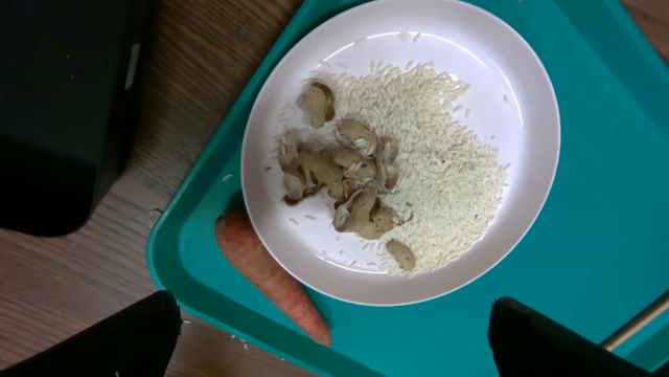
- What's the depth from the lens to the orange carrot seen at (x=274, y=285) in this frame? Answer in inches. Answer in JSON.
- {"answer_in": 8.3}
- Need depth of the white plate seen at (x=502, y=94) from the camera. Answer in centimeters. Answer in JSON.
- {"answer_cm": 20.0}
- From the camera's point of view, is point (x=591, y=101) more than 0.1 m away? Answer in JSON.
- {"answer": true}
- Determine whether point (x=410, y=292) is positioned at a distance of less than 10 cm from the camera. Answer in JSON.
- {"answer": false}
